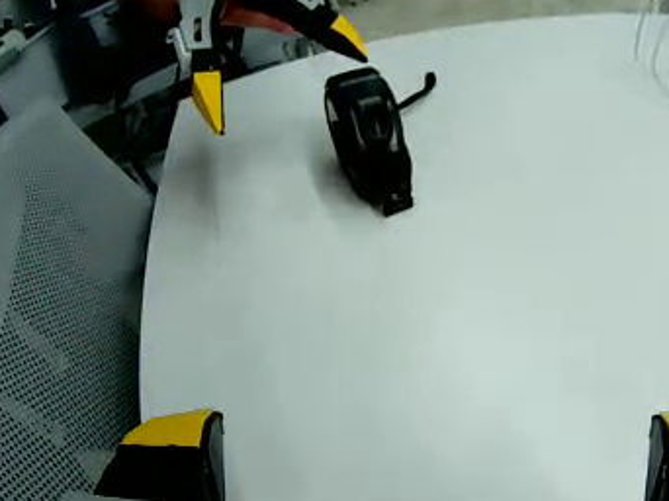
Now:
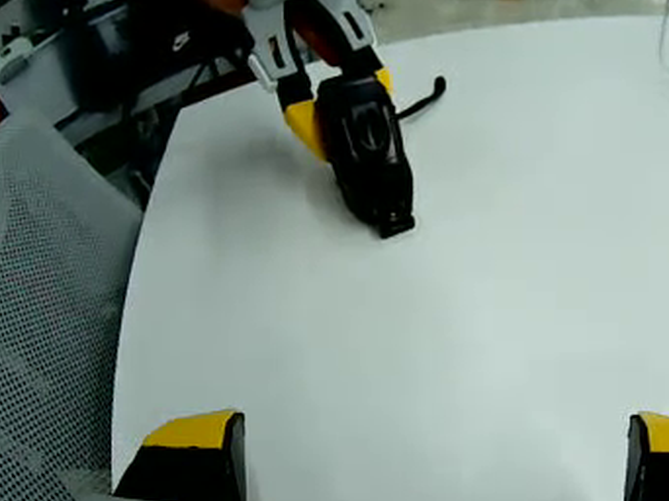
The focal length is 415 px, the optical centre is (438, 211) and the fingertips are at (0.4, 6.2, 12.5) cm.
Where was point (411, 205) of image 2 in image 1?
[411, 187]
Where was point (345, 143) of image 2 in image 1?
[353, 132]
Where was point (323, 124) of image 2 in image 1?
[332, 114]
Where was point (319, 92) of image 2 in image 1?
[327, 86]
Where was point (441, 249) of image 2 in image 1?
[437, 227]
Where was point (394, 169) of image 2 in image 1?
[395, 156]
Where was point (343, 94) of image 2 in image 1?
[350, 89]
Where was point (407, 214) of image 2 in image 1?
[407, 195]
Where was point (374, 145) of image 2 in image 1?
[380, 135]
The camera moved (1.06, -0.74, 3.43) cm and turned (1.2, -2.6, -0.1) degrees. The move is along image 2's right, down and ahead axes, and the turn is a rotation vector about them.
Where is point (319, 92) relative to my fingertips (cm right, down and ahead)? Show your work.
In image 1: (327, 86)
Lens distortion: small
Without the rotation = (327, 86) rotated by (-1.2, 2.6, 0.1) degrees = (348, 97)
Disparity in x = 348 - 319 = 29 px
Pixels from centre = 348 - 438 = -90 px
Depth = (focal length × move right - pixels from centre × move ahead) / disparity = (415 × 1.06 - (-90) × 3.43) / 29 = (439.9 - (-308.7)) / 29 = 748.6 / 29 = 25.8 cm
Right of the camera ≈ -7.8 cm
Down from the camera ≈ -7.8 cm
Offset = (right, down, depth) - fingertips = (-7.8, -7.8, 25.8) - (0.4, 6.2, 12.5) = (-8.2, -14.0, 13.3) cm
Is that point where the fingertips would close? no
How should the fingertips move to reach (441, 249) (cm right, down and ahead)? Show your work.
In image 1: (437, 227)
Lens distortion: small
Without the rotation = (437, 227) rotated by (-1.2, 2.6, 0.1) degrees = (456, 236)
Disparity in x = 456 - 441 = 15 px
Pixels from centre = 456 - 438 = 18 px
Depth = (focal length × move right - pixels from centre × move ahead) / disparity = (415 × 1.06 - 18 × 3.43) / 15 = (439.9 - 61.74) / 15 = 378.16 / 15 = 25.2 cm
Right of the camera = (x - centre x) × depth / focal length = (441 - 438) × 25.2 / 415 = 0.2 cm
Down from the camera = (y - centre y) × depth / focal length = (249 - 211) × 25.2 / 415 = 2.3 cm
Offset = (right, down, depth) - fingertips = (0.2, 2.3, 25.2) - (0.4, 6.2, 12.5) = (-0.2, -3.9, 12.7) cm
Is that point where the fingertips would close? no
